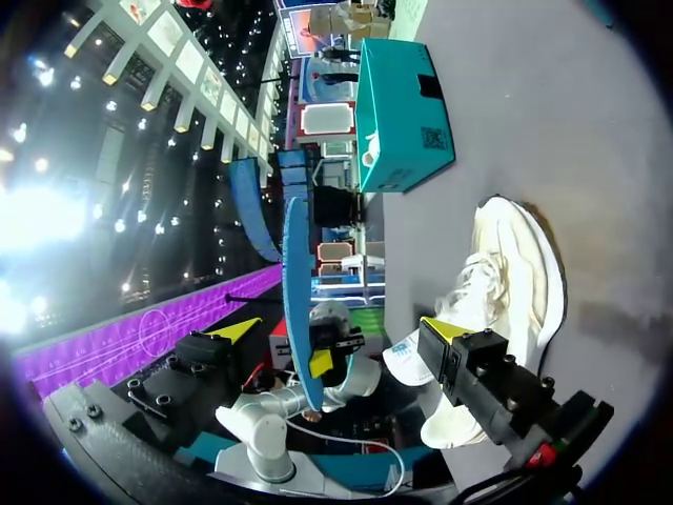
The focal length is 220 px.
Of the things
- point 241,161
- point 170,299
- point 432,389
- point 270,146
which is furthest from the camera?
point 270,146

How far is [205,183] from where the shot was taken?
215.82 inches

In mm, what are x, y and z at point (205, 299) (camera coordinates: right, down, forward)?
(-3861, 1642, 5354)

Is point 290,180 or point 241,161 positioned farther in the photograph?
point 290,180

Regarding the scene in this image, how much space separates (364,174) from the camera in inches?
26.88

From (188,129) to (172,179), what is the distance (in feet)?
5.03

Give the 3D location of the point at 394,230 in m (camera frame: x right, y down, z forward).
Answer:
(0.207, -0.042, 0.841)

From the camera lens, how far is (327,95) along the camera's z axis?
6297 millimetres

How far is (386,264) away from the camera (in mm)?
1018

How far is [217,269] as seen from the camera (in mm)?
6139

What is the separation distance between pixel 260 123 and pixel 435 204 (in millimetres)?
8800

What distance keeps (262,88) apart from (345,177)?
5098 millimetres

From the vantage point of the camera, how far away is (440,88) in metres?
0.33

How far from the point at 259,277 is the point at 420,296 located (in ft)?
25.18

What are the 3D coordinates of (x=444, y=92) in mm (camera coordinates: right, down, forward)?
(195, -283, 319)

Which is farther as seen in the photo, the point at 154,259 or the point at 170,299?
the point at 170,299

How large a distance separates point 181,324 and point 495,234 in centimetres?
628.1

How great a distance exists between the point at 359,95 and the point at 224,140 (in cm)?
730.5

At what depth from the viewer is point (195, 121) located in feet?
15.24

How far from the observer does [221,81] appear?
5008mm

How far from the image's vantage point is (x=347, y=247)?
22.793ft

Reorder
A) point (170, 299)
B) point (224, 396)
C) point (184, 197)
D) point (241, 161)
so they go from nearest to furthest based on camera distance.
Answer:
point (224, 396)
point (170, 299)
point (184, 197)
point (241, 161)

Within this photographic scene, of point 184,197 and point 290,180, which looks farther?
point 290,180
